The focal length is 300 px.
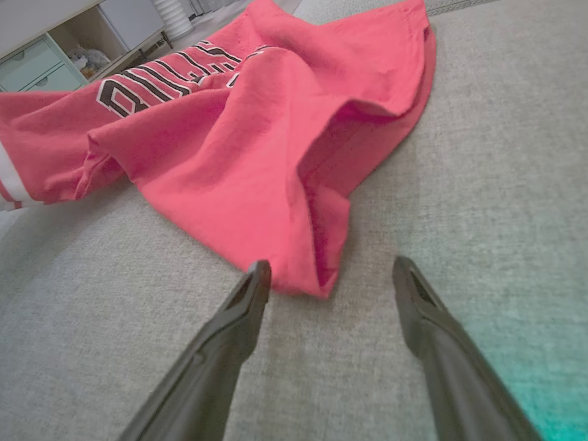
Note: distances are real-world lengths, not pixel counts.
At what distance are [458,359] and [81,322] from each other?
16.7cm

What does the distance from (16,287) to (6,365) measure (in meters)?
0.058

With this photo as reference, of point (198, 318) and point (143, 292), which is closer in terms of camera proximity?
point (198, 318)

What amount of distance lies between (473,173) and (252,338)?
9.9cm

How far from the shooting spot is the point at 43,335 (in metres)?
0.160

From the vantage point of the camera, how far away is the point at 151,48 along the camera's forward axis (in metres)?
2.683

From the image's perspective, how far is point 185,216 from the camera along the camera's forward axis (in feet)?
0.500

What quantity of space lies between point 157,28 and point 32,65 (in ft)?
3.576

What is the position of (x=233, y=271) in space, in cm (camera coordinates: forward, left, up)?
(12.8, 2.5, -2.1)

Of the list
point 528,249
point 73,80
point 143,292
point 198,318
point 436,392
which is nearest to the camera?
point 436,392

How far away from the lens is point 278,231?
0.124 metres

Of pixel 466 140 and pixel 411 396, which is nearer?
pixel 411 396

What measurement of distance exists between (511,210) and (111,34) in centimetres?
285.1

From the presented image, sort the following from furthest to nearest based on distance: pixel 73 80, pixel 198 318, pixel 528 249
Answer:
pixel 73 80 → pixel 198 318 → pixel 528 249

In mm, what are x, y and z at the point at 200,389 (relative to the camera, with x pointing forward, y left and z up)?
(67, 21, -37)

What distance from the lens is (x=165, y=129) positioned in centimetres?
21.1

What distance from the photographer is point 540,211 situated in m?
0.089

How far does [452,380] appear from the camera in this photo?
59mm

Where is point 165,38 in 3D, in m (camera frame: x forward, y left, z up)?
(2.696, 1.041, 1.484)

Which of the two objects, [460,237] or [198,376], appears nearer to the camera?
[198,376]

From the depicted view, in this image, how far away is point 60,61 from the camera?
1.930m

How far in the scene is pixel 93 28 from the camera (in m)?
2.275

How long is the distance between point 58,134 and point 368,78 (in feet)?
0.686
